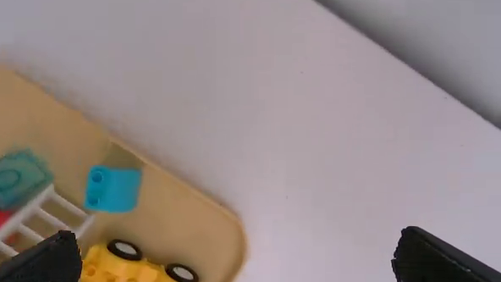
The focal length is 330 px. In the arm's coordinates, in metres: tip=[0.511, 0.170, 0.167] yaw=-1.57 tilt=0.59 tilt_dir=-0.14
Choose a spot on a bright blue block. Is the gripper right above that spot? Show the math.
Bright blue block: at (113, 189)
Where the gripper would land: (218, 195)
Offset right in the picture ≈ -0.079 m
Offset up in the picture ≈ 0.008 m
Picture right, in the arm's axes = (cos(yaw), sin(yaw)) = (cos(-1.57), sin(-1.57)) = (0.001, -1.000)
Picture up, in the arm's axes = (-sin(yaw), cos(yaw)) = (1.000, 0.001)
Move = offset right × picture right + offset up × picture up = -0.079 × (0.001, -1.000) + 0.008 × (1.000, 0.001) = (0.008, 0.079) m
New position = tip + move = (0.511, 0.170) + (0.008, 0.079) = (0.519, 0.249) m
Length of the move = √(0.008² + 0.079²) = 0.079 m
Lined up (within 0.02 m)? 0.079 ≥ 0.02, so no
